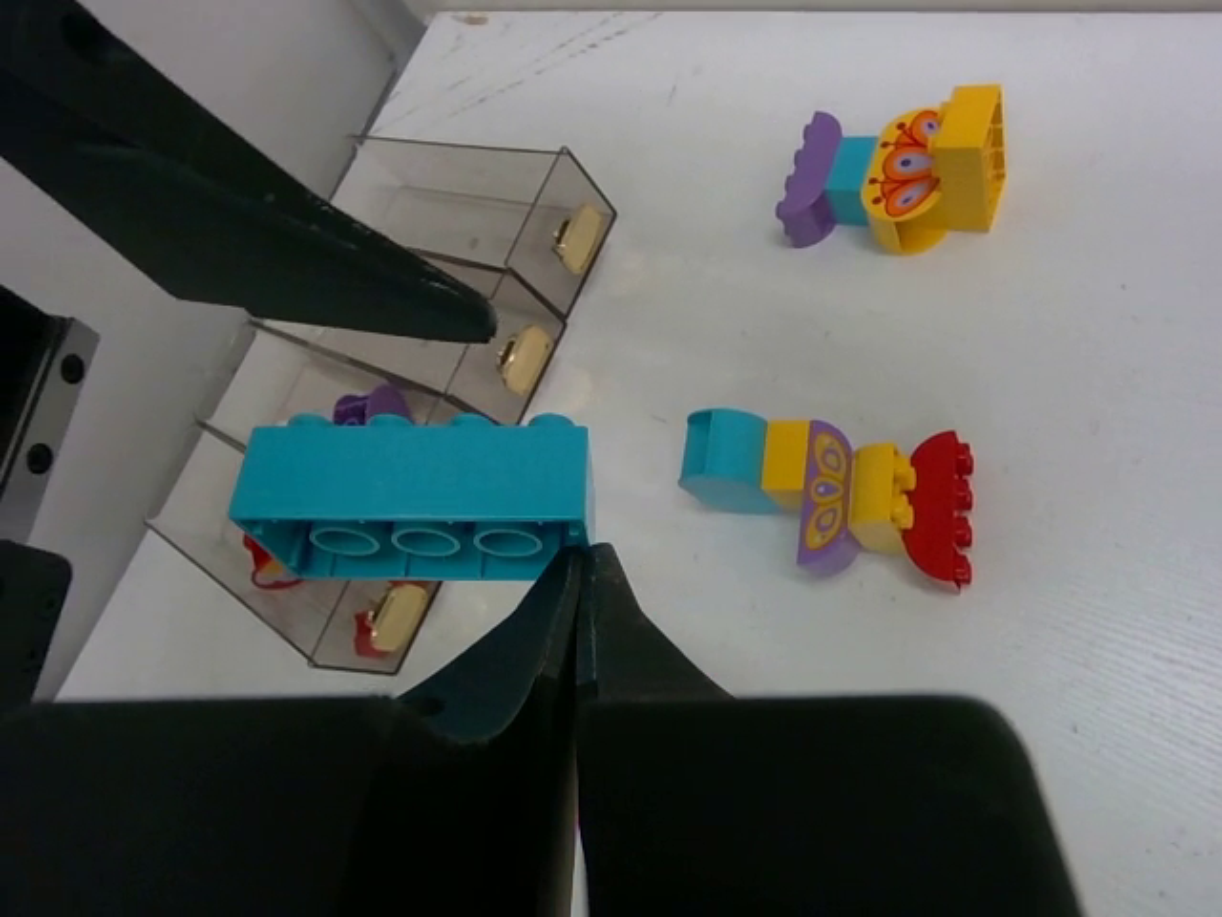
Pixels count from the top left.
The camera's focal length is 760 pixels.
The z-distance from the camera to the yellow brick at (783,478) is 32.3 centimetres.
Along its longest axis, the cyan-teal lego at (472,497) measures 6.4 centimetres.
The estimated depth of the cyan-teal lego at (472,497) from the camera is 13.3 centimetres.
